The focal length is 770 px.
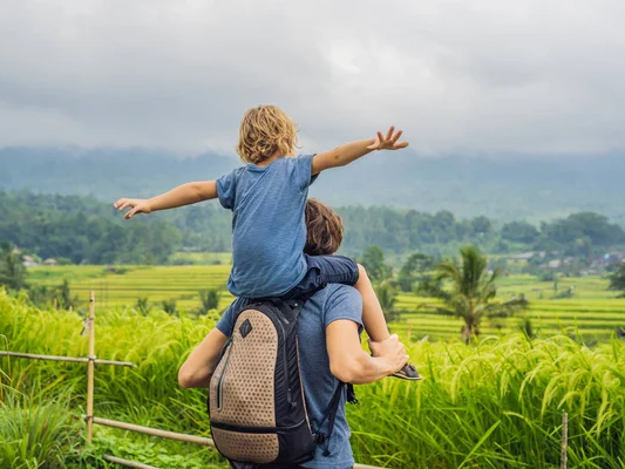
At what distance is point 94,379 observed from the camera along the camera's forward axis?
15.9ft

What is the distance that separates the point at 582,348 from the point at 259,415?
2069 millimetres

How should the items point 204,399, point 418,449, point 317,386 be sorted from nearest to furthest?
1. point 317,386
2. point 418,449
3. point 204,399

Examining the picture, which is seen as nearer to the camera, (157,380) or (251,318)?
(251,318)

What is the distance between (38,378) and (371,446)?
219 cm

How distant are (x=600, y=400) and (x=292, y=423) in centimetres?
185

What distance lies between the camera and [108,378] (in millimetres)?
4833

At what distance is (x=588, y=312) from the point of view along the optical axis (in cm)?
7262

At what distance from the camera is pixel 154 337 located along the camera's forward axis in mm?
4927

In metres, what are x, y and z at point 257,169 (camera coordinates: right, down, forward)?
(-0.13, -0.15, 1.82)

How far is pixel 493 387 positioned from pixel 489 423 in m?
0.15

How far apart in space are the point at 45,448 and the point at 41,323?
1.96 metres

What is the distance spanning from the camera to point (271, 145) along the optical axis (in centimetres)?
179

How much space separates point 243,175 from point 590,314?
7478cm

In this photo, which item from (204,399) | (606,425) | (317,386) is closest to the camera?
(317,386)

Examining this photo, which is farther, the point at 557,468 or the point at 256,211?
the point at 557,468

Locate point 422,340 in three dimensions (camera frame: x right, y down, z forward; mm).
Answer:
(618, 595, 4298)

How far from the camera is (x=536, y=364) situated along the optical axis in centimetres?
331

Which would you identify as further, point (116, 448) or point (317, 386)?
point (116, 448)

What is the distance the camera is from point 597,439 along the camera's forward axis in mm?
2997

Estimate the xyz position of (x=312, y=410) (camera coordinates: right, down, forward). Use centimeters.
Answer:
(0, 40, 173)

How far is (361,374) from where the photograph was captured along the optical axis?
5.30 feet

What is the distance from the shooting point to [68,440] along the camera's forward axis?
3728 mm
